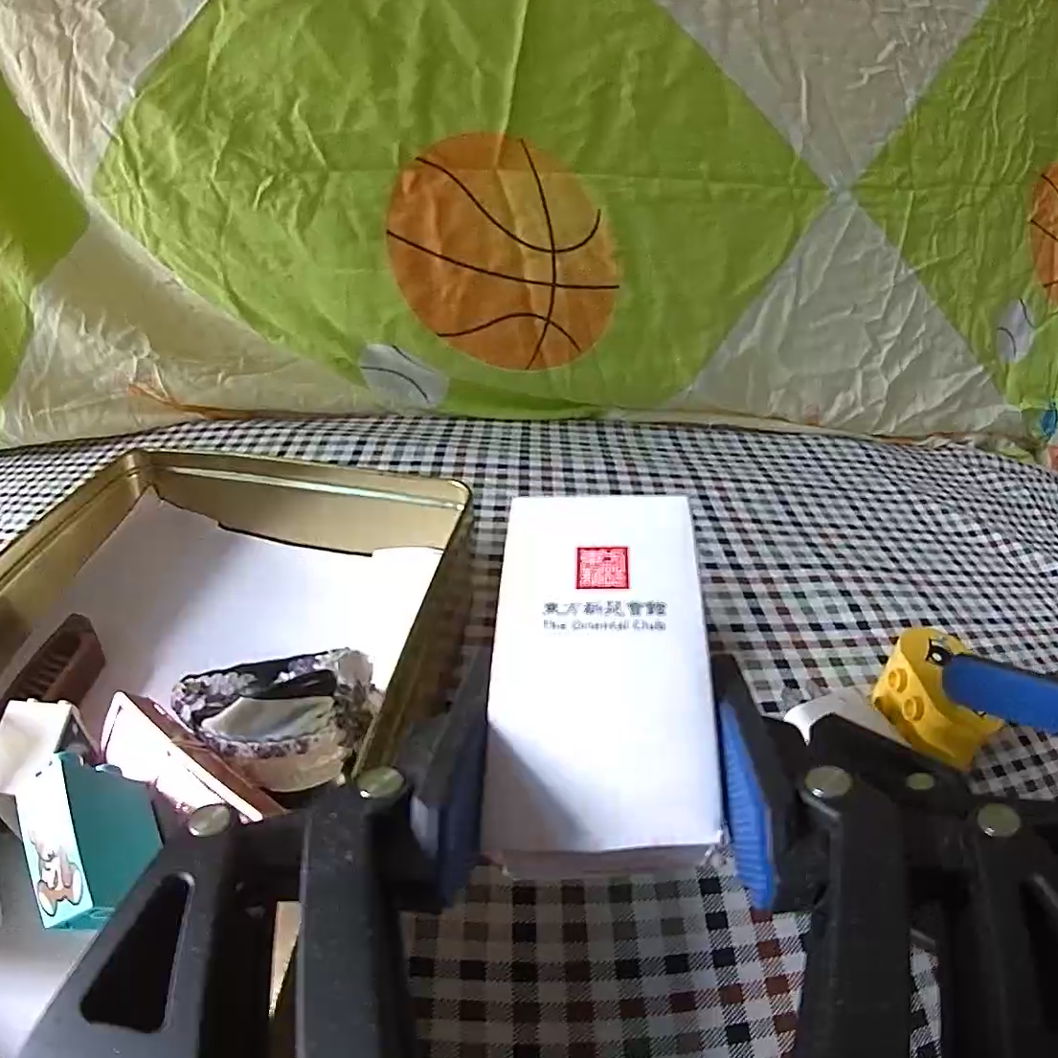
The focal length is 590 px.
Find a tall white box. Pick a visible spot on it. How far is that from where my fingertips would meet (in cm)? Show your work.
Where the fingertips would meet: pixel (601, 675), depth: about 13.1 cm
Tall white box: pixel (601, 717), depth: about 9.7 cm
Ahead = object depth - fingertip depth = 9.7 - 13.1 = -3.4 cm
Right of the fingertips: about 0.0 cm
Down from the fingertips: about -0.1 cm
Distance = sqrt(ahead^2 + right^2 + down^2) = sqrt((-3.4)^2 + 0.0^2 + (-0.1)^2) = 3.4 cm
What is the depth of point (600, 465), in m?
0.380
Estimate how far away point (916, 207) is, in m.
0.371
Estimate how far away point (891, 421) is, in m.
0.472
